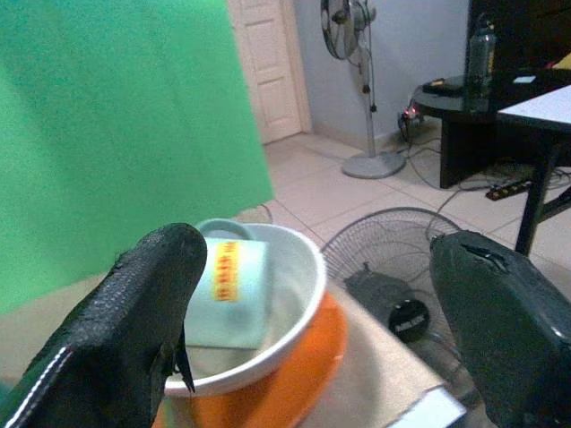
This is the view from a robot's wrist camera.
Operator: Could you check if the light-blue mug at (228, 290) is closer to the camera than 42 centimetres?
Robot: Yep
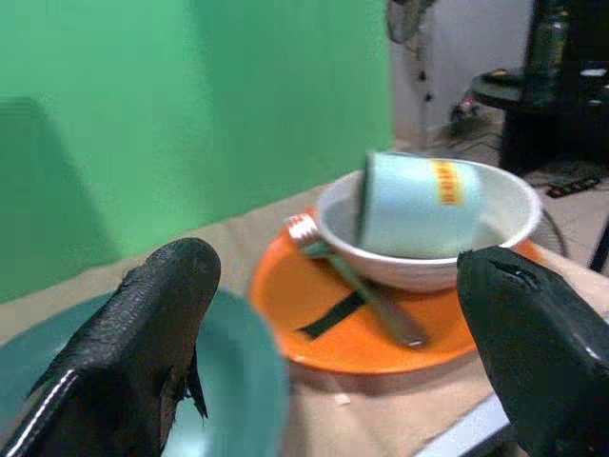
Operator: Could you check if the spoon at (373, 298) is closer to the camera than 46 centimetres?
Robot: Yep
